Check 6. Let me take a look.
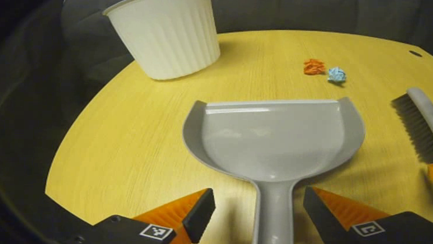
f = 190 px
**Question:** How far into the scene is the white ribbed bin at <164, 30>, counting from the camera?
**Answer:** 27 cm

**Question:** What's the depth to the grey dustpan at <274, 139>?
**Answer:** 20 cm

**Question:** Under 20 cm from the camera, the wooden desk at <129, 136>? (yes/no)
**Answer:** no

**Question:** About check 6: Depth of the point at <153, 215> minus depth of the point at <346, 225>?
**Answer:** 3 cm

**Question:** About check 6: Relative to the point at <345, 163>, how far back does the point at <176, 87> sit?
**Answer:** 18 cm

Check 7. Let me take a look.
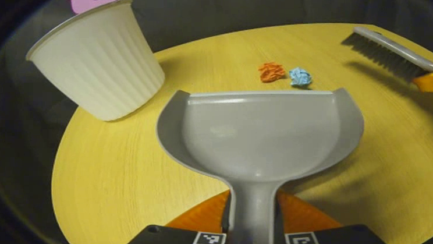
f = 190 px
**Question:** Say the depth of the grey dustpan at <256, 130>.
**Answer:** 18 cm

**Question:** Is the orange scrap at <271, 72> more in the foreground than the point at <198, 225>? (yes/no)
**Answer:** no

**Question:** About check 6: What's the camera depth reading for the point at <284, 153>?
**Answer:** 19 cm

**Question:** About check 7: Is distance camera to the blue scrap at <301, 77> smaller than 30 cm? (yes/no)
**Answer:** yes

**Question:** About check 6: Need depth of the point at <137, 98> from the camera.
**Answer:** 35 cm

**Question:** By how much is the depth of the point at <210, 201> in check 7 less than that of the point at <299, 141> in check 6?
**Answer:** 7 cm

